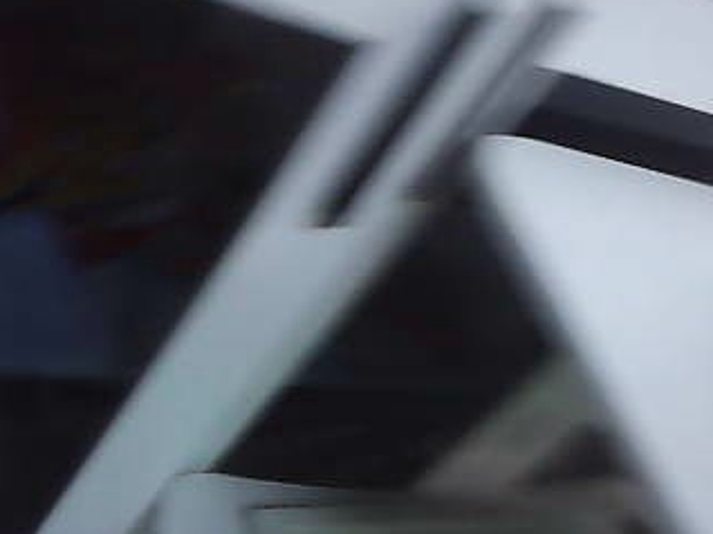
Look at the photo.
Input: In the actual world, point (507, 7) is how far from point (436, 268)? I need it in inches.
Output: 8.6
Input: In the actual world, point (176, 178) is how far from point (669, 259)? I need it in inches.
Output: 11.4
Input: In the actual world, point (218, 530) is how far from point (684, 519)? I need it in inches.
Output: 17.2
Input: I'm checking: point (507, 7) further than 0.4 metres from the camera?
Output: Yes.
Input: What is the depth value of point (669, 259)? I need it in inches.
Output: 23.7
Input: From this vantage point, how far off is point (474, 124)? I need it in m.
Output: 0.588
